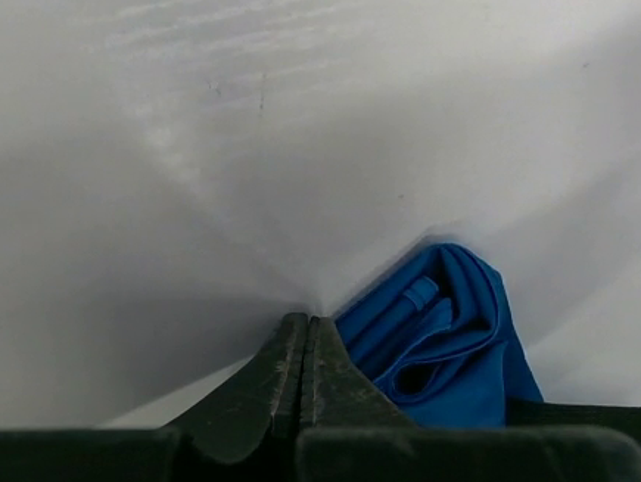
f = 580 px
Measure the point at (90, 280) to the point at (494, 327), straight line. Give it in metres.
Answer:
0.106 metres
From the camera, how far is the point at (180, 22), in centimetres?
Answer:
10.2 centimetres
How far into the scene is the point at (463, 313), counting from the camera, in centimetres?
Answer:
15.8 centimetres
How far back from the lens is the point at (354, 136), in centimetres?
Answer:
13.2 centimetres
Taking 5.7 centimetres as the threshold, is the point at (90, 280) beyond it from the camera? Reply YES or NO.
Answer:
YES
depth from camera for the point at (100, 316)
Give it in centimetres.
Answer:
11.9 centimetres
